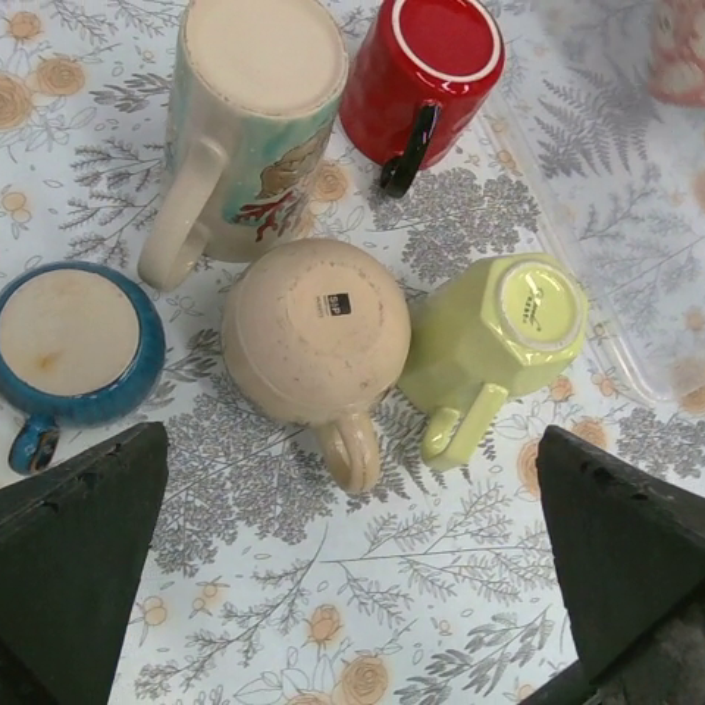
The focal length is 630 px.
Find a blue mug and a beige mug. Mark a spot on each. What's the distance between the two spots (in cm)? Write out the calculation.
Blue mug: at (71, 326), depth ~ 29.5 cm
Beige mug: at (316, 316), depth ~ 30.3 cm
Difference across the image ~ 11.5 cm
Depth difference = 30.3 - 29.5 = 0.8 cm
Total distance = sqrt(difference across the image**2 + depth difference**2) = sqrt(11.5**2 + 0.8**2) = 11.5 cm
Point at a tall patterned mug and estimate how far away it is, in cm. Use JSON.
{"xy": [260, 47], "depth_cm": 27.2}
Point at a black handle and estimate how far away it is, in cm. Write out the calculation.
Location: (398, 169)
Opposite edges: (387, 193), (435, 105)
Size in the image = sqrt((435 - 387)**2 + (193 - 105)**2) = 100 px
Physical size ~ 6.0 cm
Distance = focal length * physical size / size in the image = 630 * 6.0 / 100 = 37.8 cm
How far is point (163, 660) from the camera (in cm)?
32.9
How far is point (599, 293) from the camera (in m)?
0.464
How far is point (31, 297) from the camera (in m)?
0.293
